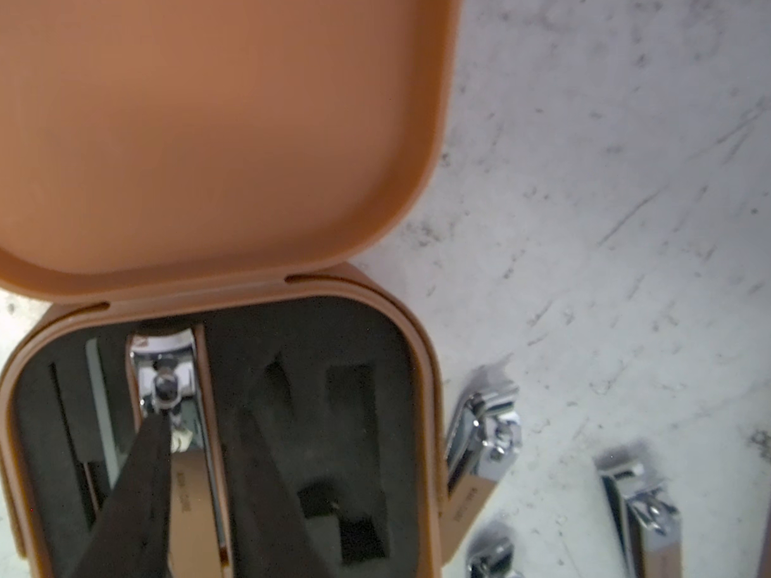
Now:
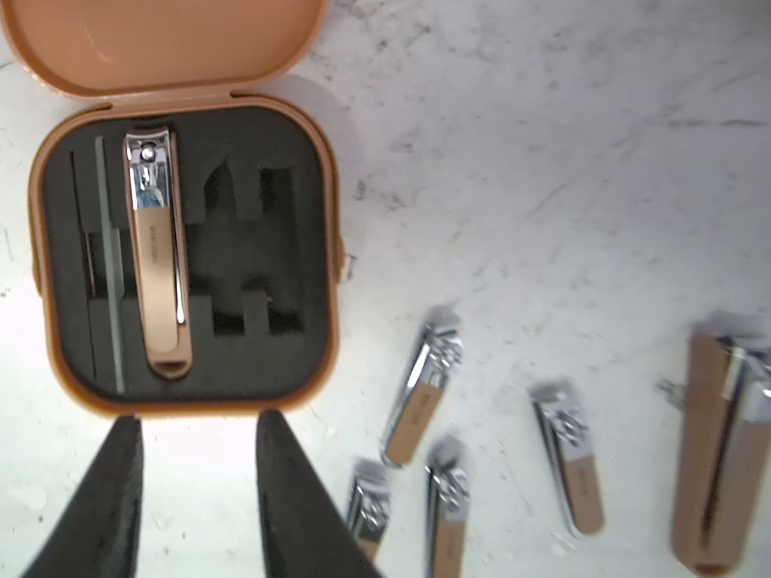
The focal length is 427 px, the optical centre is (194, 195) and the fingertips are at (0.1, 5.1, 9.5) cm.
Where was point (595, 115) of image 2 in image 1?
[695, 100]
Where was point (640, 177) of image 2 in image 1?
[747, 180]
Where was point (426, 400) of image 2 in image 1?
[473, 494]
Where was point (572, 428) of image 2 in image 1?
[658, 513]
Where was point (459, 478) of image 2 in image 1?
out of view
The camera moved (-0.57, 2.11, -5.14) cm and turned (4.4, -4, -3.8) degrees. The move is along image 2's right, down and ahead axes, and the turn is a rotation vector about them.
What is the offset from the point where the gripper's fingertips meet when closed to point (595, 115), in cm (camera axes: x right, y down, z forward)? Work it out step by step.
In image 1: (695, 100)
Lens distortion: small
With the camera's turn undone = (695, 100) rotated by (-4.4, 4, 3.8) degrees = (770, 164)
Disparity in x = 770 - 595 = 175 px
Pixels from centre = 770 - 194 = 576 px
Depth = (focal length * move right - pixels from centre * move ahead) / disparity = (427 * (-0.57) - 576 * (-5.14)) / 175 = (-243.39 - (-2960.64)) / 175 = 2717.25 / 175 = 15.5 cm
Right of the camera ~ 14.6 cm
Down from the camera ~ -2.7 cm
Offset = (right, down, depth) - fingertips = (14.6, -2.7, 15.5) - (0.1, 5.1, 9.5) = (14.5, -7.8, 6.0) cm
Between the fingers? no
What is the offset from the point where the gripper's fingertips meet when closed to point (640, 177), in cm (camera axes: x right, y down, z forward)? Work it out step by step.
In image 1: (747, 180)
Lens distortion: small
With the camera's turn undone = (747, 180) rotated by (-4.4, 4, 3.8) degrees = (836, 255)
Disparity in x = 836 - 640 = 196 px
Pixels from centre = 836 - 194 = 642 px
Depth = (focal length * move right - pixels from centre * move ahead) / disparity = (427 * (-0.57) - 642 * (-5.14)) / 196 = (-243.39 - (-3299.88)) / 196 = 3056.49 / 196 = 15.6 cm
Right of the camera = (x - centre x) * depth / focal length = (640 - 194) * 15.6 / 427 = 16.3 cm
Down from the camera = (y - centre y) * depth / focal length = (177 - 195) * 15.6 / 427 = -0.7 cm
Offset = (right, down, depth) - fingertips = (16.3, -0.7, 15.6) - (0.1, 5.1, 9.5) = (16.2, -5.8, 6.1) cm
Between the fingers? no
